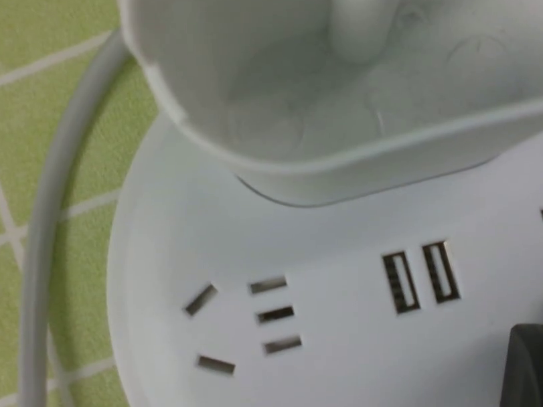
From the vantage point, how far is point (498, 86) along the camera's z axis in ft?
0.427

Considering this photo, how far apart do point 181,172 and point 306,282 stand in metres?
0.036

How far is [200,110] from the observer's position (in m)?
0.091

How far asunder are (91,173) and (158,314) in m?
0.051

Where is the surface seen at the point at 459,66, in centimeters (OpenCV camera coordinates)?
(4.2, -3.0, 13.1)

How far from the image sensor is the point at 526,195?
127 millimetres

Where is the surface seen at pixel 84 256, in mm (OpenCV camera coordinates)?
(-48, 14, 161)

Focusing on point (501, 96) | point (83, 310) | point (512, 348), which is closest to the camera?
point (512, 348)

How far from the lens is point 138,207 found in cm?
13.5

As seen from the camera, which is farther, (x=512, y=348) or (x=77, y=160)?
(x=77, y=160)

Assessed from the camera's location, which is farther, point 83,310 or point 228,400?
point 83,310

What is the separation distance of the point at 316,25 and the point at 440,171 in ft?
0.136

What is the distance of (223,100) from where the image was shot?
130 millimetres

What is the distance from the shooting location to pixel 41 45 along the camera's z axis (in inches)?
6.66

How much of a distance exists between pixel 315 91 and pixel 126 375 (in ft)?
0.242

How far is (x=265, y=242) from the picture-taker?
130 mm

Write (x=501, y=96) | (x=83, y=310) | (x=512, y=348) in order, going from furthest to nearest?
(x=83, y=310) > (x=501, y=96) > (x=512, y=348)

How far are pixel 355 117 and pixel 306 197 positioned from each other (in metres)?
0.025

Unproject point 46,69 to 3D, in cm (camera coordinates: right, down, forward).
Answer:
(-5.9, -3.5, 16.8)

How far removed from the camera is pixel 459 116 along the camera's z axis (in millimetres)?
130

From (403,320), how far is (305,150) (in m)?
0.042

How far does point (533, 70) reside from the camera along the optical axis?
0.409ft

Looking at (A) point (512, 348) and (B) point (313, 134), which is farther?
(B) point (313, 134)
